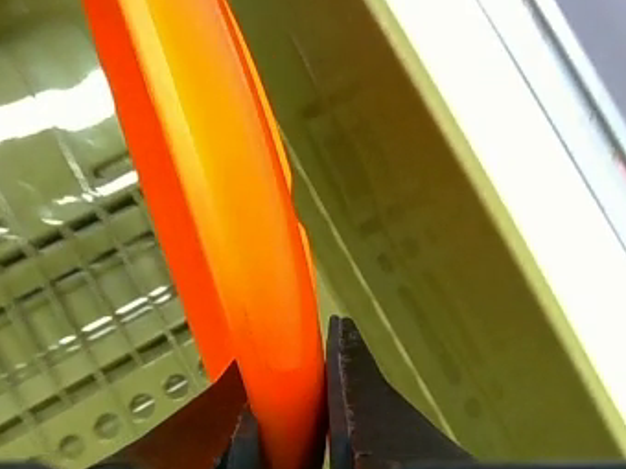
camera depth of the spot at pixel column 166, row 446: 3.3 inches
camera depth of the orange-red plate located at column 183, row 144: 3.4 inches
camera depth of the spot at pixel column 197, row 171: 3.5 inches
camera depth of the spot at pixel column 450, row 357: 9.8 inches
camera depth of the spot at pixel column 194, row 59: 3.5 inches
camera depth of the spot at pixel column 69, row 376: 11.4 inches
